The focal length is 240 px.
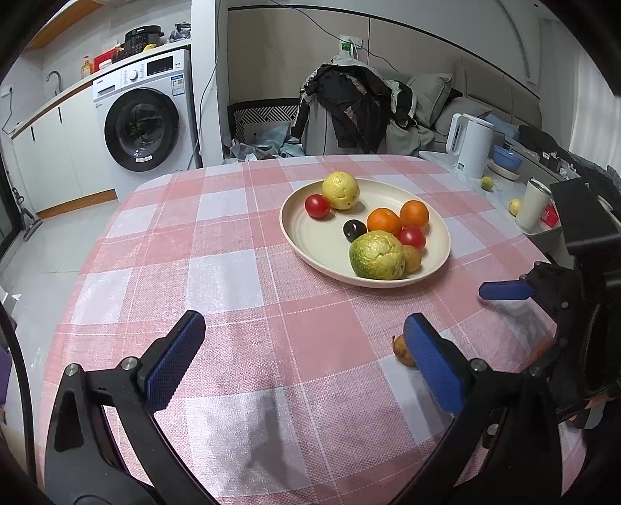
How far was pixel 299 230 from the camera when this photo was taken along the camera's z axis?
270 millimetres

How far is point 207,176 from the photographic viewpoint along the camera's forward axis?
40.2 centimetres

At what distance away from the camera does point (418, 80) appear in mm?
1199

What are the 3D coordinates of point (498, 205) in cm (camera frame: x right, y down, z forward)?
(60.4, -11.8, 55.3)

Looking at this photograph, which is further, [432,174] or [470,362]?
[432,174]

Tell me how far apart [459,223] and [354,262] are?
22.0 cm

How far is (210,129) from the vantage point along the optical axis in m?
1.10

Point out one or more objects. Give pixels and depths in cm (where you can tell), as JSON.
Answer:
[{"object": "brown fruit", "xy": [403, 351]}, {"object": "washing machine", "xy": [142, 120], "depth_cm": 103.8}, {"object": "cup", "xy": [534, 204]}, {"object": "white kettle", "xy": [470, 141], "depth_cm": 64.6}]

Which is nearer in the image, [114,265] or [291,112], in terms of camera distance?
[114,265]

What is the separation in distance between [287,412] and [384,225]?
19.8cm

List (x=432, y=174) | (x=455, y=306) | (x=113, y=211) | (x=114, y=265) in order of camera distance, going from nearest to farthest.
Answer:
(x=455, y=306) → (x=114, y=265) → (x=432, y=174) → (x=113, y=211)

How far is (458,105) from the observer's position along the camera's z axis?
3.857ft

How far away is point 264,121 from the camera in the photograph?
1.59m

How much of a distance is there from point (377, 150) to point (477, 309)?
1.06m

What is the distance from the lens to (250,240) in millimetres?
264

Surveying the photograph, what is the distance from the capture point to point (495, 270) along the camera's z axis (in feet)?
0.74

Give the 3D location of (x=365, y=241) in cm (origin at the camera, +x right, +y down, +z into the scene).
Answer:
(5.1, -0.2, 19.4)

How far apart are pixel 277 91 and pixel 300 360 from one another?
1.77 meters
